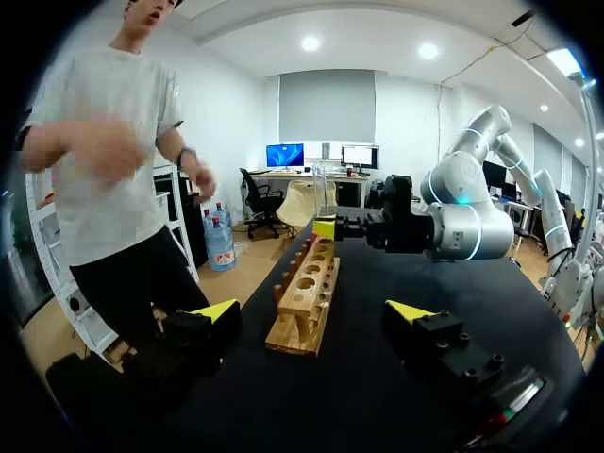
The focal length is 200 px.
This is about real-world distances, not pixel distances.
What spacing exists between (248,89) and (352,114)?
1592 mm

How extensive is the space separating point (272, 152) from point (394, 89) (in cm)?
212.3

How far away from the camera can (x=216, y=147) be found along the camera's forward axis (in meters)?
2.06

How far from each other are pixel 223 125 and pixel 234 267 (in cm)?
172.1

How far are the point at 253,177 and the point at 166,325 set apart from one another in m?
2.73

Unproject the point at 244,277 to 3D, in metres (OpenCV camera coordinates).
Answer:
(-0.566, 0.404, 1.603)

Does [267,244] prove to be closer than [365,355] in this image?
No

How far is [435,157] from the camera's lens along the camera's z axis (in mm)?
2420

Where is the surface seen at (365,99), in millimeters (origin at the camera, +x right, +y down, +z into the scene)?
(804, -1933, 2390)

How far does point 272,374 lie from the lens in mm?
187

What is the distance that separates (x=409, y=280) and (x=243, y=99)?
2.96m

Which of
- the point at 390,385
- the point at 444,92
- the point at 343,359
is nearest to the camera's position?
the point at 390,385

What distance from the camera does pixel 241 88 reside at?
2135mm

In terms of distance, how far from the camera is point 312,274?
24.9 cm

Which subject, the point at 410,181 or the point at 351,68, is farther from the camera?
the point at 351,68

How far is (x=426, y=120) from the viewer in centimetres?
226.7

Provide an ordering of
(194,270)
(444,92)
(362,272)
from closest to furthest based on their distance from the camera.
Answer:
1. (362,272)
2. (194,270)
3. (444,92)

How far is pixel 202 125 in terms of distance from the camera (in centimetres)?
175.3

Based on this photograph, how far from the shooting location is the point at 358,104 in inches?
96.26

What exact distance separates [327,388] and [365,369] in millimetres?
54

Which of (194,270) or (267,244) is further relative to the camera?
(267,244)

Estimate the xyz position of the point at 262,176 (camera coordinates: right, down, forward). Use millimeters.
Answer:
(-650, -723, 2556)

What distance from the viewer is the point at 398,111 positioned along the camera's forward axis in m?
2.35
